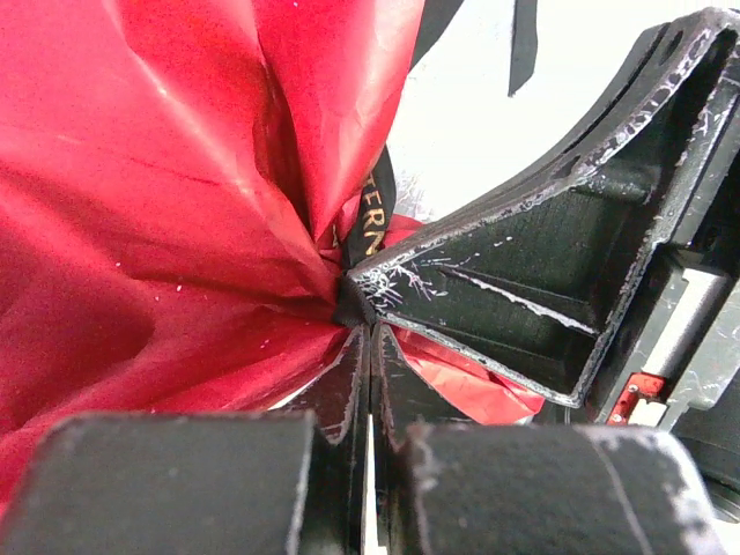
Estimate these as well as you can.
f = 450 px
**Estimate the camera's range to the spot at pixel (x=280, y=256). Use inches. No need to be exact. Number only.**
7

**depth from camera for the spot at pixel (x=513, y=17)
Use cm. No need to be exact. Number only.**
31

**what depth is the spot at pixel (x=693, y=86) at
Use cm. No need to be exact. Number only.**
10

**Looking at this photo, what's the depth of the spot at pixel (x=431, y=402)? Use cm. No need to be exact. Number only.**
9

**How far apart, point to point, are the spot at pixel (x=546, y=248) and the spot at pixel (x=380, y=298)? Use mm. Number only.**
53

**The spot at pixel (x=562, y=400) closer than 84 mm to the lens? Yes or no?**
No

